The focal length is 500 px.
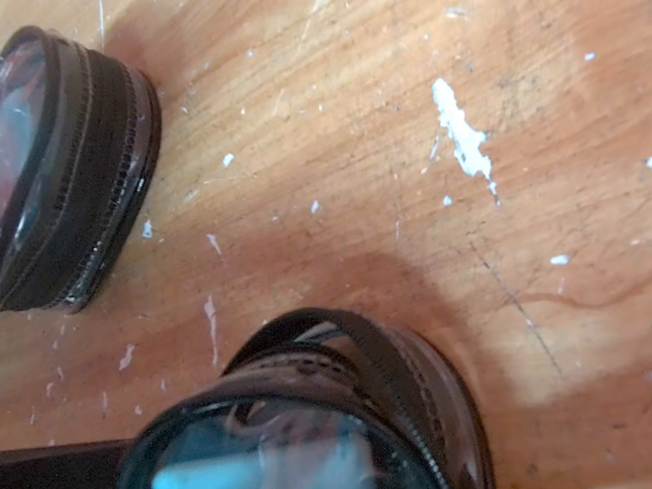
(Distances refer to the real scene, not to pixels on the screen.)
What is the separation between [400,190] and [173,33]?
5.49 inches

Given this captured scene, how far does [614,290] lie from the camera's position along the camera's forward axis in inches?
3.34

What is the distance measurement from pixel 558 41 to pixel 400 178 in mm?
49

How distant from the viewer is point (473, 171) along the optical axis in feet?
0.37

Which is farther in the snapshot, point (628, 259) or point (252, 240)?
point (252, 240)

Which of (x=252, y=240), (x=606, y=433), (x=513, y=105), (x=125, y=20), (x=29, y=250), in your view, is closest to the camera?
(x=606, y=433)

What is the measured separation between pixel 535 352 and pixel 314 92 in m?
0.10

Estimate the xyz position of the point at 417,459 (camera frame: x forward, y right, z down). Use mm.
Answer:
(90, 17, 36)

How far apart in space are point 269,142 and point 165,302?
0.227 feet

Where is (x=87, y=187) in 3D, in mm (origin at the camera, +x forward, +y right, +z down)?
(206, -79, -19)

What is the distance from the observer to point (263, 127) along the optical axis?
17.2cm

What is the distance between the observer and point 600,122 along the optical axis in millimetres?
90

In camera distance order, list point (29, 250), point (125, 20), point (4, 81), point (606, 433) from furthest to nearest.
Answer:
point (125, 20) → point (4, 81) → point (29, 250) → point (606, 433)

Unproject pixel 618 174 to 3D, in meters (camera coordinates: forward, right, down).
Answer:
(0.086, 0.056, -0.013)

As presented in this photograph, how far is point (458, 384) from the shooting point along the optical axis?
0.346ft

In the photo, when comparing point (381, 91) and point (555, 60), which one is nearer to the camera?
point (555, 60)

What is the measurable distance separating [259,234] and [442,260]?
0.226 ft

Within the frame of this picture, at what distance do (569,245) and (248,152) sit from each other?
0.11 meters

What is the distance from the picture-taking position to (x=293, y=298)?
15.1 centimetres

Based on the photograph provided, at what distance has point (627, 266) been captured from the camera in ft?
0.27

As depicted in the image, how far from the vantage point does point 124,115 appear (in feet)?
0.69

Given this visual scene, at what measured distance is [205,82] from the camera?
0.20m

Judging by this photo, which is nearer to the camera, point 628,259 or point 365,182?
point 628,259
